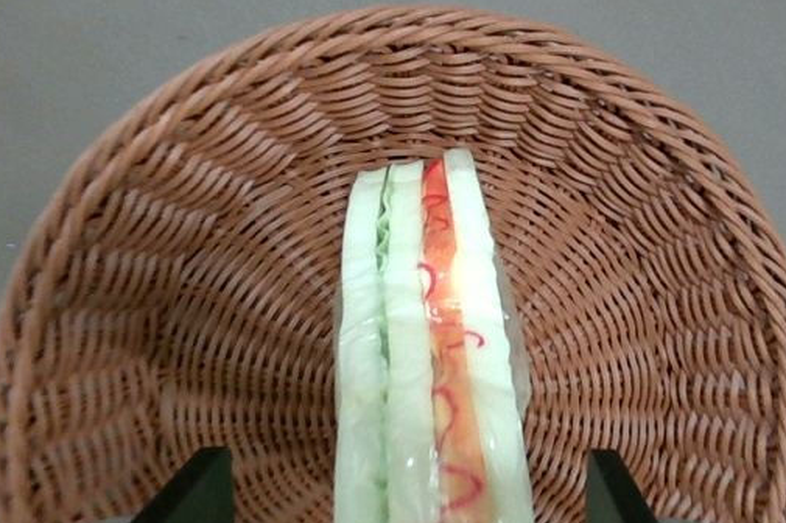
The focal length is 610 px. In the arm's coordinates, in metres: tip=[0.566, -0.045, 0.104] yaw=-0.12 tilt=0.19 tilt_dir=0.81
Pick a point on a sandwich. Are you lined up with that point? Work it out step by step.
Sandwich: at (431, 382)
Where the gripper would land: (413, 459)
Error right in the picture ≈ 0.005 m
Error up in the picture ≈ 0.021 m
Picture right, in the arm's axes = (cos(yaw), sin(yaw)) = (cos(-0.12), sin(-0.12)) = (0.993, -0.120)
Picture up, in the arm's axes = (-sin(yaw), cos(yaw)) = (0.120, 0.993)
Move = error right × picture right + error up × picture up = 0.005 × (0.993, -0.120) + 0.021 × (0.120, 0.993) = (0.007, 0.020) m
Target = tip + move = (0.566, -0.045) + (0.007, 0.020) = (0.573, -0.025) m
Distance to move = √(0.007² + 0.020²) = 0.021 m
Lined up (within 0.02 m)? 0.021 ≥ 0.02, so no
